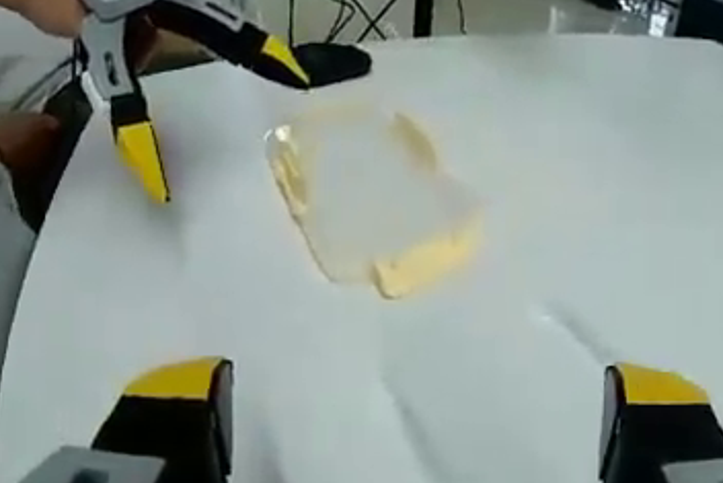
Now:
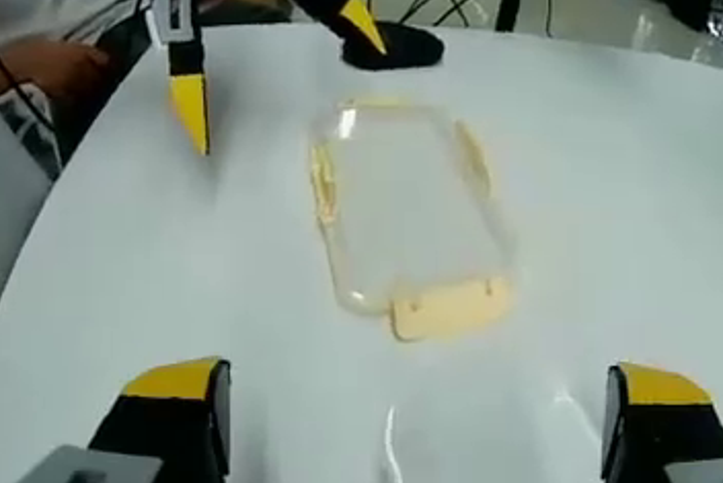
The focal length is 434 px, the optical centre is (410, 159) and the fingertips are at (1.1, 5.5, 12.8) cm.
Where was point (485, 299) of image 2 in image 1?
[453, 249]
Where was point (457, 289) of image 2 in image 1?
[427, 246]
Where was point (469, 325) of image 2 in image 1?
[445, 273]
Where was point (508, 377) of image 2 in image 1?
[490, 310]
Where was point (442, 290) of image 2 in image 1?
[414, 249]
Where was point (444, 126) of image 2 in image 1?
[389, 120]
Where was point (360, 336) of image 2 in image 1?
[347, 300]
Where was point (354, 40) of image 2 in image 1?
[278, 75]
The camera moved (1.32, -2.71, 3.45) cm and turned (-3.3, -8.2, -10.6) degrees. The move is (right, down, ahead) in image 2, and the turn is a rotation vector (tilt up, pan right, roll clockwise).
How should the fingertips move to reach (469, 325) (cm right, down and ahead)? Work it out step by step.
Match in image 1: (445, 273)
Lens distortion: too large to triangulate
Depth by eye ~ 21.3 cm
Right of the camera ~ 3.1 cm
Down from the camera ~ 8.7 cm
Offset = (right, down, depth) - fingertips = (3.1, 8.7, 21.3) - (1.1, 5.5, 12.8) = (2.0, 3.2, 8.5) cm
Between the fingers? no
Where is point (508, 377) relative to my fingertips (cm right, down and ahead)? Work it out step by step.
Match in image 1: (490, 310)
Lens distortion: too large to triangulate
Depth by eye ~ 19.1 cm
Right of the camera ~ 4.8 cm
Down from the camera ~ 10.8 cm
Offset = (right, down, depth) - fingertips = (4.8, 10.8, 19.1) - (1.1, 5.5, 12.8) = (3.7, 5.3, 6.3) cm
Between the fingers? no
